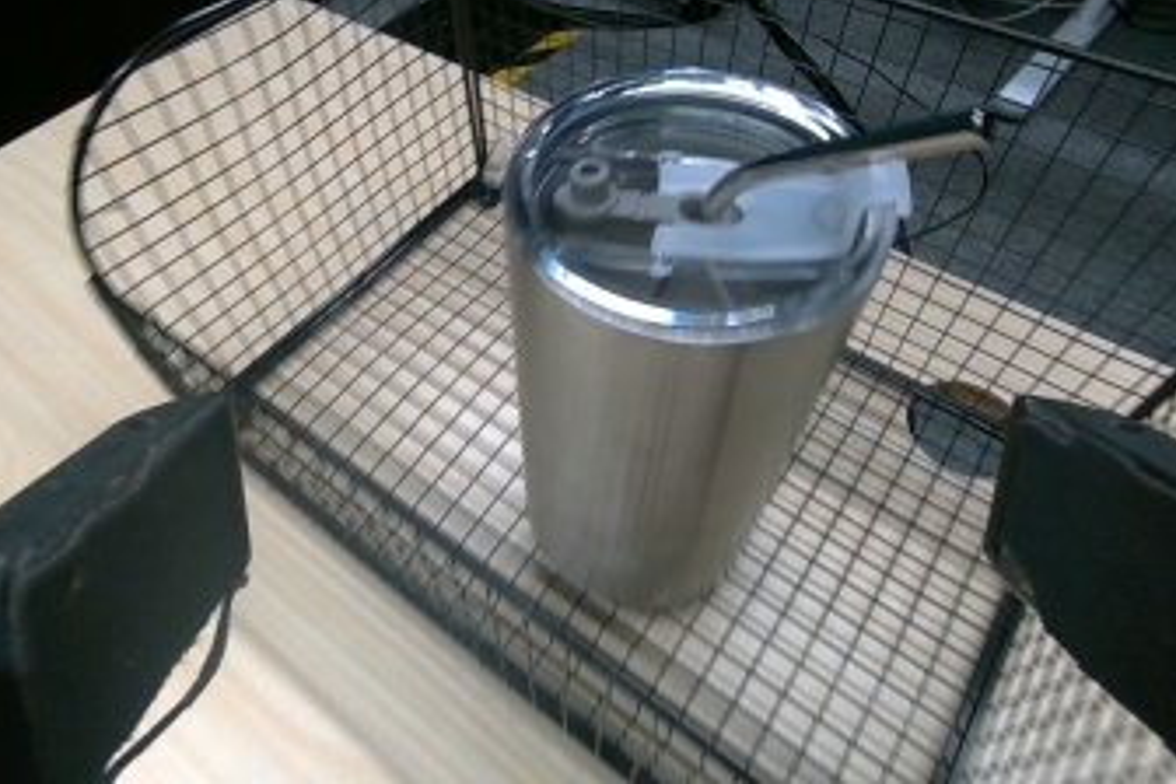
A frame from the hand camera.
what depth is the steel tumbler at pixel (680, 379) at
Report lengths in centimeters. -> 17.1 centimeters
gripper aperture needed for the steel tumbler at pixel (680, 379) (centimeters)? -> 8.7 centimeters
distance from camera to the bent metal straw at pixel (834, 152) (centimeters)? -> 15.3 centimeters
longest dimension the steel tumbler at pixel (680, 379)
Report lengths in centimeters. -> 16.8 centimeters
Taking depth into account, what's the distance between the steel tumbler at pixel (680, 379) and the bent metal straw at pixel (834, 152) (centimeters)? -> 5.7 centimeters
